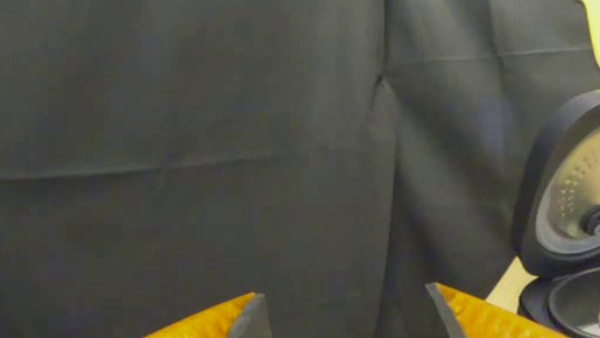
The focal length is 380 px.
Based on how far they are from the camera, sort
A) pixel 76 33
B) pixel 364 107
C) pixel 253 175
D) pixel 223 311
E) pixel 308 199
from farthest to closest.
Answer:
pixel 364 107 > pixel 308 199 > pixel 253 175 > pixel 76 33 > pixel 223 311

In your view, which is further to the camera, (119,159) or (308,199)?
(308,199)

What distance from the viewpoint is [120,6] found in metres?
0.539

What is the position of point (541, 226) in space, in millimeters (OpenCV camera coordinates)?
(293, 95, 390)

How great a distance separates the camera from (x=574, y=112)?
308mm

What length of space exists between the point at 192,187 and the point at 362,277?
590mm

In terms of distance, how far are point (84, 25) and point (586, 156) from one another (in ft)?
2.495

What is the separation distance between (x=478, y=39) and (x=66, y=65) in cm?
95.1

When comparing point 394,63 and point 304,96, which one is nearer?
point 304,96

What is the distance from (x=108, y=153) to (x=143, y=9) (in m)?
0.291

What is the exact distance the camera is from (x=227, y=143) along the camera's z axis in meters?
0.722

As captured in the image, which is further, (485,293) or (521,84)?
(485,293)

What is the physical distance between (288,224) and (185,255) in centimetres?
25.4

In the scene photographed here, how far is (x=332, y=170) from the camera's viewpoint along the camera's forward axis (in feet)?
2.988

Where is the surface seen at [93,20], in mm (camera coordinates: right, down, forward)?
(-360, -261, 512)

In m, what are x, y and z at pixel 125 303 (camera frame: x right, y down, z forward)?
(-0.326, 0.294, 0.598)

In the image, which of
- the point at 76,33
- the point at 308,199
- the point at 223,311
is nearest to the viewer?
the point at 223,311

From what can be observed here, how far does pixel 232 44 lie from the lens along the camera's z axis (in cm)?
70.6

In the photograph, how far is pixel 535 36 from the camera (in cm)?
74.3

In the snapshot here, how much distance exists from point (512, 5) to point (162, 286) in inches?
43.55

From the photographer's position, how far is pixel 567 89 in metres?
0.708

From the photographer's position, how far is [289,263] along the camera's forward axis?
84.0 cm

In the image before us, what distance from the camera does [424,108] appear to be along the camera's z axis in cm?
96.9
